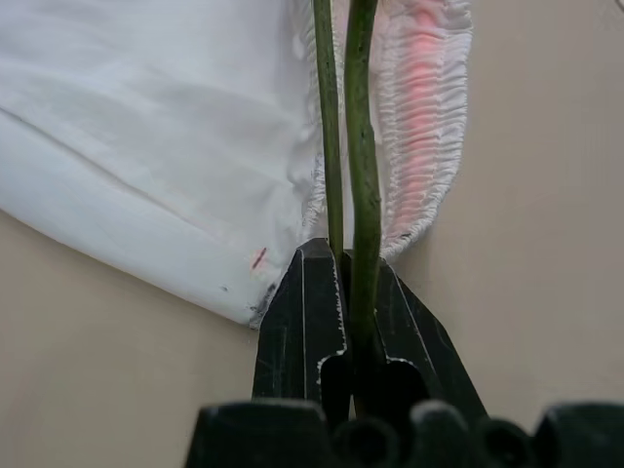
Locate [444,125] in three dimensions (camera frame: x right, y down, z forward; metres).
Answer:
(0.041, -0.032, 0.117)

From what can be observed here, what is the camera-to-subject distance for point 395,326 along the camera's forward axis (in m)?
0.06

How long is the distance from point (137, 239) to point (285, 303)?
0.243 ft

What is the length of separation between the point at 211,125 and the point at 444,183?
0.08 metres

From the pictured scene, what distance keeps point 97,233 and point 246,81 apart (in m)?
0.07

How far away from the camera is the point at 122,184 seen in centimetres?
12.5

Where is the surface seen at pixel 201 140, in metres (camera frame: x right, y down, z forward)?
(-0.036, -0.031, 0.133)

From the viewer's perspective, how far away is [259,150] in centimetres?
13.1

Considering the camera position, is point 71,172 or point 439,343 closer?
point 439,343

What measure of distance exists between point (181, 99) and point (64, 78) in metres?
0.05

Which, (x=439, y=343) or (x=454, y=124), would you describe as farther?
(x=454, y=124)

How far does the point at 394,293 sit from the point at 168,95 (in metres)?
0.11

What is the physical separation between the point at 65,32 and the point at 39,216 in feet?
0.26

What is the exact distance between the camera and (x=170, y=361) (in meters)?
0.12

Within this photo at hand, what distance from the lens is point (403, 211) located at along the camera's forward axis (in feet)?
0.37

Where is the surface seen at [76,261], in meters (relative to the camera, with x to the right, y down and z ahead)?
(-0.079, 0.010, 0.132)

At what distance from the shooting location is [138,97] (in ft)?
0.44

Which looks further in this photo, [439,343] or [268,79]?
[268,79]

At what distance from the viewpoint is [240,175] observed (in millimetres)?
129

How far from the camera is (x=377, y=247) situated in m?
0.06

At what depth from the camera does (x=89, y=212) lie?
0.422 feet
